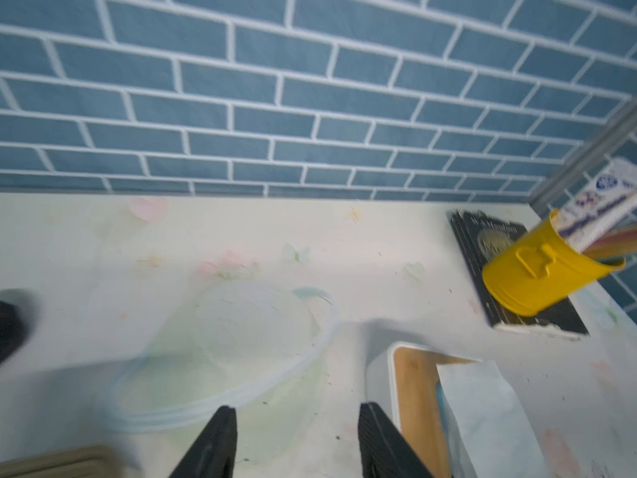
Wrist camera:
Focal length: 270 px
**Need the farther of the point at (148, 135) and the point at (425, 121) from the camera.
1: the point at (425, 121) 2: the point at (148, 135)**
1: the point at (425, 121)

**Need the farther of the point at (180, 284) and the point at (534, 191) from the camera.
1: the point at (534, 191) 2: the point at (180, 284)**
1: the point at (534, 191)

**Can you tell how far the point at (483, 284) is from the camera?
1: 28.4 inches 2: 46.8 inches 3: 17.2 inches 4: 77.1 inches**
3: 17.2 inches

**Check: the point at (442, 71) nearer than 20 inches to camera?
1: Yes 2: No**
1: Yes

**Estimate how far from the lens the point at (366, 247) is.
1: 8.4 inches 2: 17.5 inches**
2: 17.5 inches

**How far apart are the point at (483, 284) and the point at (180, 284) in real space, point to point?
1: 17.6 inches 2: 28.8 inches**
1: 17.6 inches

